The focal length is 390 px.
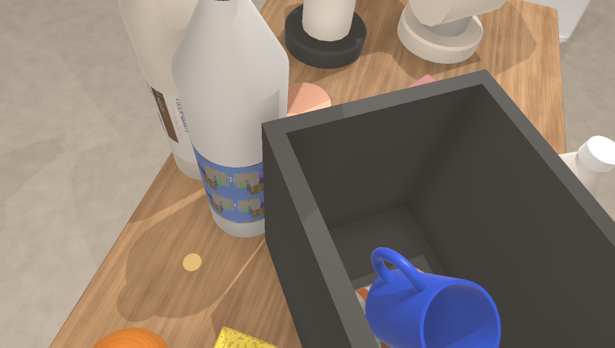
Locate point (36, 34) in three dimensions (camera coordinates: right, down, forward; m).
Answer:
(-1.355, -0.698, 1.960)

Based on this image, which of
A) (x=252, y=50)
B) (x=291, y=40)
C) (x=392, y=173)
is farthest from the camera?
(x=291, y=40)

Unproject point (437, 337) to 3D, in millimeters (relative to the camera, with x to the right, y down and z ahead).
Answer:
(116, 145, 348)

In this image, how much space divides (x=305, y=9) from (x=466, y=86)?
35.4 cm

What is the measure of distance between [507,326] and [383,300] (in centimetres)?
14.3

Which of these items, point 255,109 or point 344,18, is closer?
point 255,109

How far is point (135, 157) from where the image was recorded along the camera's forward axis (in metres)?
1.625

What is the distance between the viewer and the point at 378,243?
47.7 centimetres

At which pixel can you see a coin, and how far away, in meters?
(192,262), 0.447 meters

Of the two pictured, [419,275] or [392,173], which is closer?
[419,275]

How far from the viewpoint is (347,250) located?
1.538 ft

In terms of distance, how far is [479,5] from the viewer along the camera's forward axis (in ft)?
1.935

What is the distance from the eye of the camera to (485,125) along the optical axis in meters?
0.334

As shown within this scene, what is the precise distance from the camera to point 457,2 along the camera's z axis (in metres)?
0.566

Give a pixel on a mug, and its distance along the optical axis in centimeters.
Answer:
[444,316], 35.4 centimeters

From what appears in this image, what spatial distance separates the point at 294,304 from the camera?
38.2cm

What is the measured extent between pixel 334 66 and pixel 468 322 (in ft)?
1.418

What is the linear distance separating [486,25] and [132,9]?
25.59 inches

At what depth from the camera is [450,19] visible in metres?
0.595
